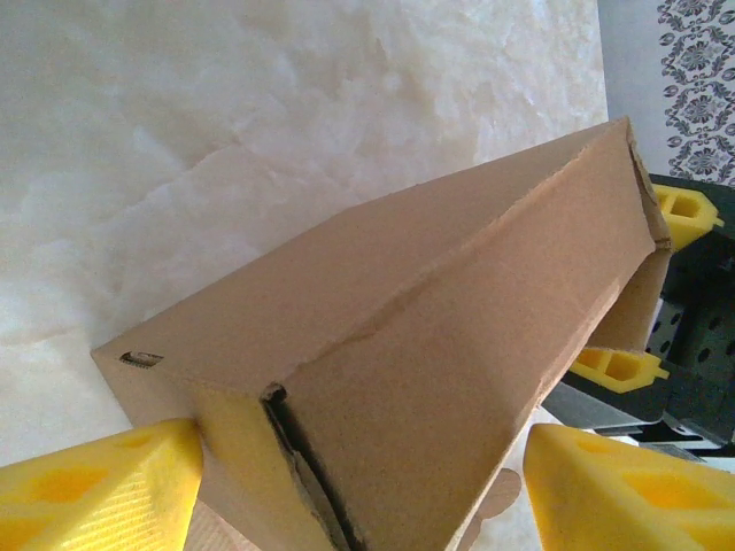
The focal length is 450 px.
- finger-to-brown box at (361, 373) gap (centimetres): 3
